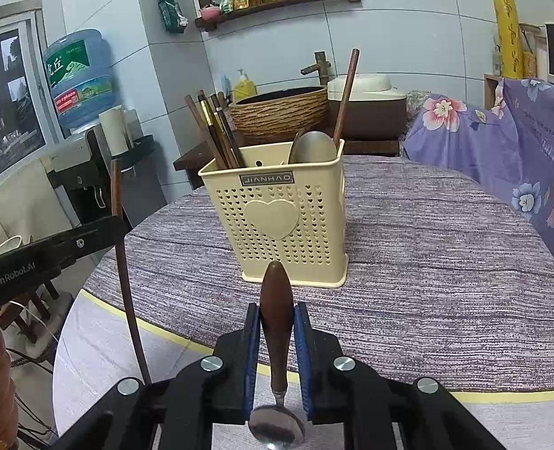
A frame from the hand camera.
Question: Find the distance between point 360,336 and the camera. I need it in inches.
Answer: 9.6 inches

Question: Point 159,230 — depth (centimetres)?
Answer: 51.0 centimetres

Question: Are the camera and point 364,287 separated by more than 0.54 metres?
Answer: no

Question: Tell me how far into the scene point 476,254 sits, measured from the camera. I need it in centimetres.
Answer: 28.8 centimetres

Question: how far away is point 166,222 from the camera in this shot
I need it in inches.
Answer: 20.7 inches

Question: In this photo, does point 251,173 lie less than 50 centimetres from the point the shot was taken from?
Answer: yes

